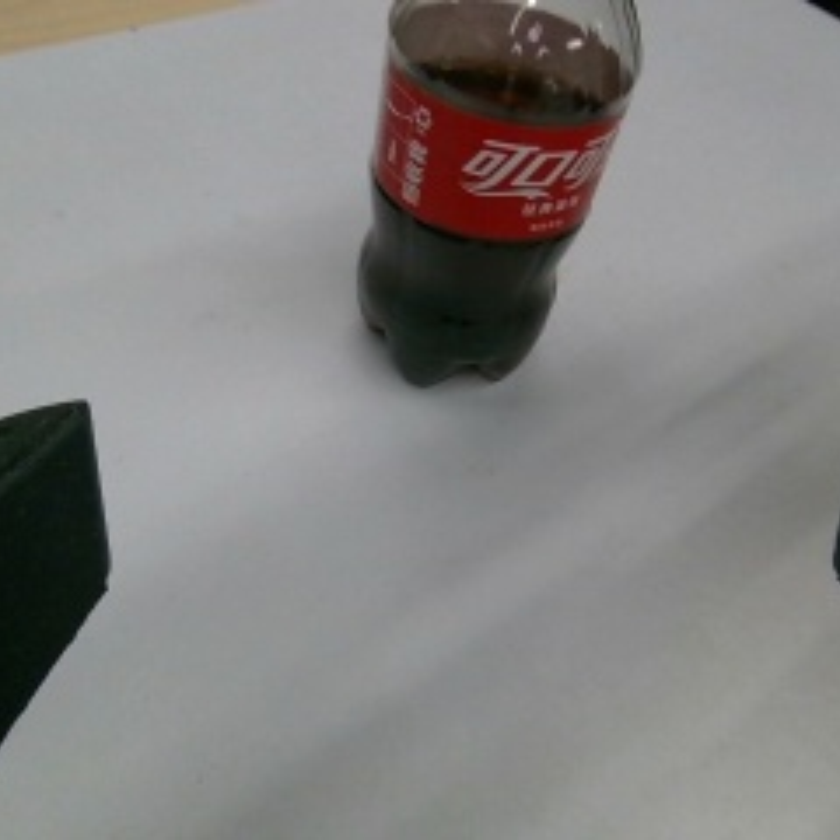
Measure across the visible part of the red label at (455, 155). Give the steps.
Real size ≈ 5.5 cm
Opposite edges: (378, 137), (593, 188)
Size in pixels = √((593 − 378)² + (188 − 137)²) = 221 px
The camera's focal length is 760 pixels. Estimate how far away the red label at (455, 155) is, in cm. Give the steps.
Depth = focal length × real size / size in pixels = 760 × 5.5 / 221 = 18.9 cm
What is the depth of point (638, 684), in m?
0.196
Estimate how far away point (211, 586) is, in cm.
19.5
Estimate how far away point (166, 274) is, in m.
0.259
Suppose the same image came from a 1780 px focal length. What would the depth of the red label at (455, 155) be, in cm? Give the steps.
Depth = focal length × real size / size in pixels = 1780 × 5.5 / 221 = 44.3 cm
